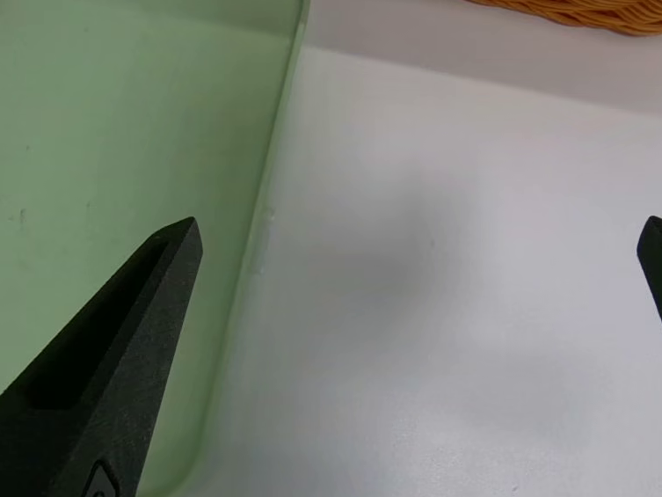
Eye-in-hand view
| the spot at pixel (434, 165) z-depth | 10.6 inches |
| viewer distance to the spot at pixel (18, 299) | 10.3 inches |
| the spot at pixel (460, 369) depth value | 9.8 inches |
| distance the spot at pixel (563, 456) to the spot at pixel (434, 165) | 5.6 inches |
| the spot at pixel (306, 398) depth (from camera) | 9.8 inches |
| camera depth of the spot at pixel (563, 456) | 9.4 inches |
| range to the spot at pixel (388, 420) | 9.6 inches |
